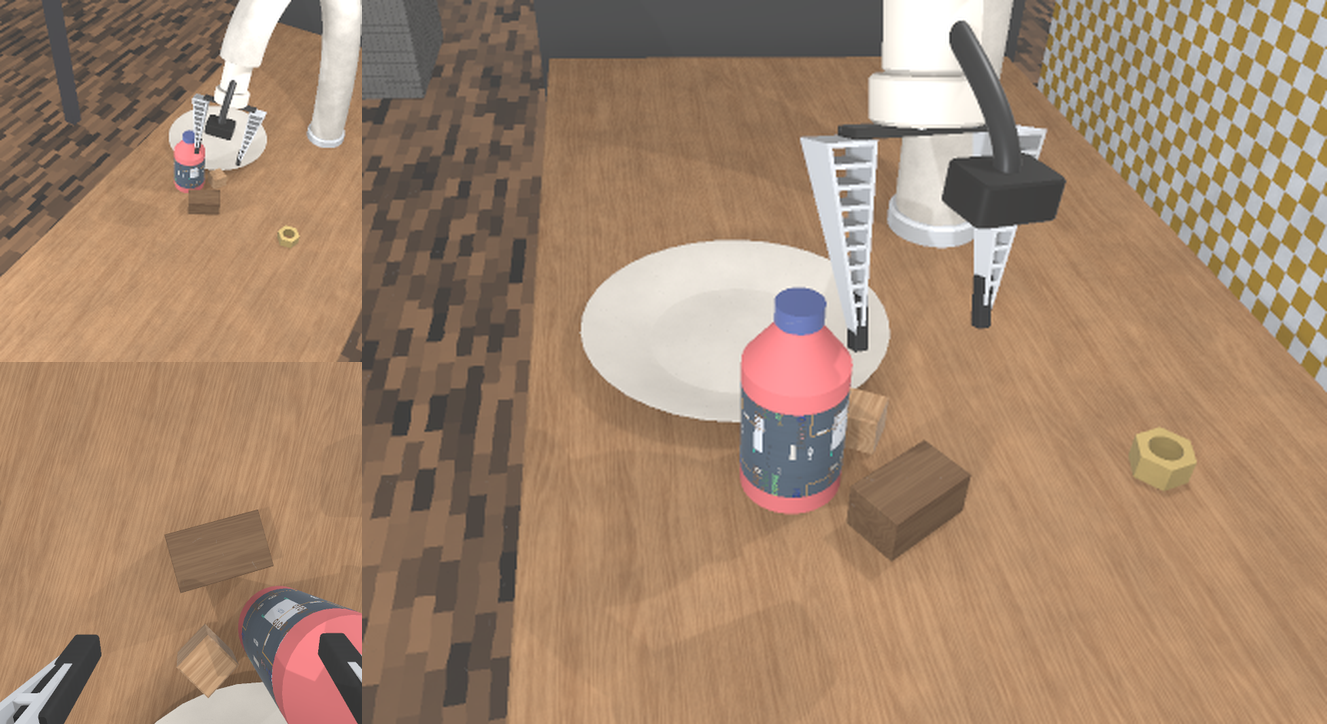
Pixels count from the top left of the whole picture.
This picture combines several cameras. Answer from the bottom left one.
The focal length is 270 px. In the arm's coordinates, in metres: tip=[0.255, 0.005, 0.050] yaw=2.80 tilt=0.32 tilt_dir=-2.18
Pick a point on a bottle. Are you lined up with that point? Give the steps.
Bottle: at (296, 664)
Where the gripper would land: (195, 592)
Gap right in the image: about 0.040 m
Gap up in the image: about -0.016 m
Image right, in the arm's axes = (cos(yaw), sin(yaw)) = (cos(2.80), sin(2.80)) = (-0.942, 0.335)
Image up, in the arm's axes = (-sin(yaw), cos(yaw)) = (-0.335, -0.942)
Move = gap right * image right + gap up * image up = 0.040 * (-0.942, 0.335) + (-0.016) * (-0.335, -0.942) = (-0.032, 0.028) m
Goal = tip + move = (0.255, 0.005) + (-0.032, 0.028) = (0.223, 0.033) m
Distance to move = sqrt((-0.032)^2 + 0.028^2) = 0.043 m
Lined up (within 0.02 m)? 0.043 >= 0.02, so no
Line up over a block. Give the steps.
Block: at (218, 550)
Where the gripper would land: (195, 592)
Gap right in the image: about 0.015 m
Gap up in the image: about 0.034 m
Image right, in the arm's axes = (cos(yaw), sin(yaw)) = (cos(2.80), sin(2.80)) = (-0.942, 0.335)
Image up, in the arm's axes = (-sin(yaw), cos(yaw)) = (-0.335, -0.942)
Move = gap right * image right + gap up * image up = 0.015 * (-0.942, 0.335) + 0.034 * (-0.335, -0.942) = (-0.026, -0.027) m
Goal = tip + move = (0.255, 0.005) + (-0.026, -0.027) = (0.229, -0.022) m
Distance to move = sqrt((-0.026)^2 + (-0.027)^2) = 0.037 m
Already lined up (within 0.02 m)? 0.037 >= 0.02, so no
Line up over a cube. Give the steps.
Cube: at (206, 661)
Where the gripper would land: (195, 592)
Gap right in the image: about 0.005 m
Gap up in the image: about -0.042 m
Image right, in the arm's axes = (cos(yaw), sin(yaw)) = (cos(2.80), sin(2.80)) = (-0.942, 0.335)
Image up, in the arm's axes = (-sin(yaw), cos(yaw)) = (-0.335, -0.942)
Move = gap right * image right + gap up * image up = 0.005 * (-0.942, 0.335) + (-0.042) * (-0.335, -0.942) = (0.009, 0.041) m
Goal = tip + move = (0.255, 0.005) + (0.009, 0.041) = (0.264, 0.046) m
Distance to move = sqrt(0.009^2 + 0.041^2) = 0.042 m
Already lined up (within 0.02 m)? 0.042 >= 0.02, so no
